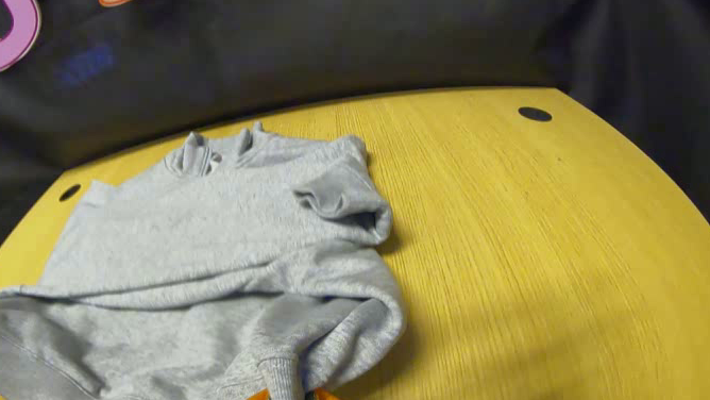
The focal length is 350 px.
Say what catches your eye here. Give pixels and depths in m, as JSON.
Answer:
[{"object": "hem", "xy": [89, 387], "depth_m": 0.152}]

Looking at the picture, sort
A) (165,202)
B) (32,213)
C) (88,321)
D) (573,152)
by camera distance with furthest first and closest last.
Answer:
1. (32,213)
2. (573,152)
3. (165,202)
4. (88,321)

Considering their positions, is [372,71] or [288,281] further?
[372,71]

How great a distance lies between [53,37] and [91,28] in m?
0.088

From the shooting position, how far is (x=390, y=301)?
184 mm

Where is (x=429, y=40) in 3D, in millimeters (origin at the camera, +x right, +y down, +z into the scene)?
(143, -320, 534)

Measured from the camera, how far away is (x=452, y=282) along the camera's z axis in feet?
0.811

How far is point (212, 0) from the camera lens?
0.445m

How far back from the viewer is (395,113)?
20.41 inches

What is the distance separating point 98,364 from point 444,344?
264 millimetres

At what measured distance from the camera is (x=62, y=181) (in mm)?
525

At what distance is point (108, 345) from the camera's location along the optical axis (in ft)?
0.654

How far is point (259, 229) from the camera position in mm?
283

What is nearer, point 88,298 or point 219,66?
point 88,298

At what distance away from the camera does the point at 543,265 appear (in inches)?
9.79

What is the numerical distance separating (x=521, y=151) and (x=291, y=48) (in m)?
0.394

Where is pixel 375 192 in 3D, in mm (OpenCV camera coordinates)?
(18, -8, 293)

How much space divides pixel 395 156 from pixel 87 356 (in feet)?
1.297
